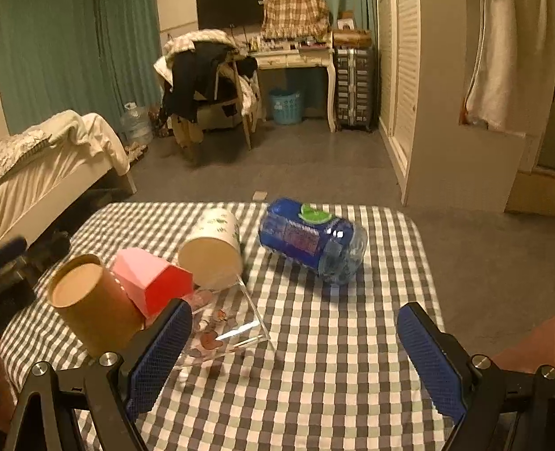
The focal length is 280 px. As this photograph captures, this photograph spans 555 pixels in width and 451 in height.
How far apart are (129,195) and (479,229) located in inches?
80.49

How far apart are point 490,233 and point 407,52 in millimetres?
1068

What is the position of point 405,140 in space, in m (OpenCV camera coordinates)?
(0.738, -0.497, 1.433)

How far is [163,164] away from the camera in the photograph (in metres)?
2.02

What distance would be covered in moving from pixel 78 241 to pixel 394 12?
1.95 meters

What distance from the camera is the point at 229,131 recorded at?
241.1cm

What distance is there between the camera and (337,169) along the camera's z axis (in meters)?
1.66

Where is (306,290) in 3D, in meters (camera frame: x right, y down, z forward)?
(0.031, 0.071, 0.294)

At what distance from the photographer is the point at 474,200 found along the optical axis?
44.46 inches

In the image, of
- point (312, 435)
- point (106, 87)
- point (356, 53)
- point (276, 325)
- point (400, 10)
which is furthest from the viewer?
point (106, 87)

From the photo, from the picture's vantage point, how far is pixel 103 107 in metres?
2.82

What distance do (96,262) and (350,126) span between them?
234.3cm

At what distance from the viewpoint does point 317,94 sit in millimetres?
2347

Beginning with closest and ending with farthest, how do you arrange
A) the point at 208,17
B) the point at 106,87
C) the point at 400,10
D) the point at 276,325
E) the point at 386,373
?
the point at 386,373, the point at 276,325, the point at 400,10, the point at 208,17, the point at 106,87

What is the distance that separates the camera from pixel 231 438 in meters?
0.17

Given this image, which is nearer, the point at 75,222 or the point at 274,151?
the point at 75,222

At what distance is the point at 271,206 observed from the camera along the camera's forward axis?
0.31 metres

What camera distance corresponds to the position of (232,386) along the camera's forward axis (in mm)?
211

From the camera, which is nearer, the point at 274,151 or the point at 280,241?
the point at 280,241

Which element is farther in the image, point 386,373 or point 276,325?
point 276,325

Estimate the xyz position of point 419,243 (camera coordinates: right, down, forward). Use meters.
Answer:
(0.187, 0.024, 0.331)

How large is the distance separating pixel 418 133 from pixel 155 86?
2.97 meters

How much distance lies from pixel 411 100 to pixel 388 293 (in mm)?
1357
